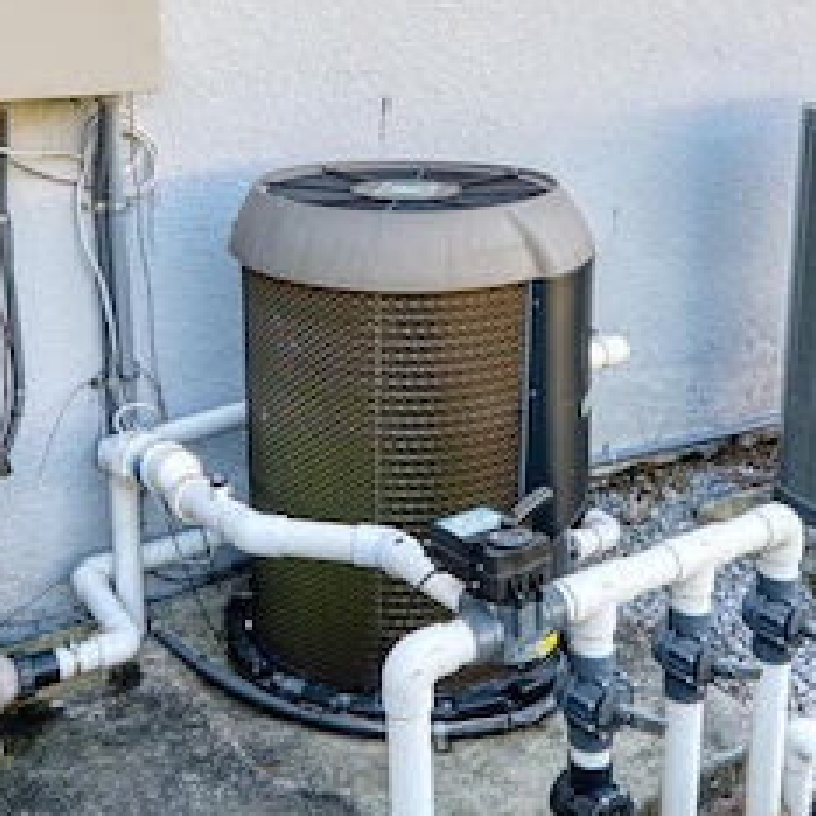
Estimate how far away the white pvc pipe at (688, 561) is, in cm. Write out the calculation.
Endpoints: (548, 589), (804, 540)
Physical span ≈ 39.8 cm
Span in pixels = √((804 - 548)² + (589 - 540)²) = 261 px
Focal length ≈ 1150 px
Distance = focal length · physical span / span in pixels = 1150 · 39.8 / 261 = 175.4 cm
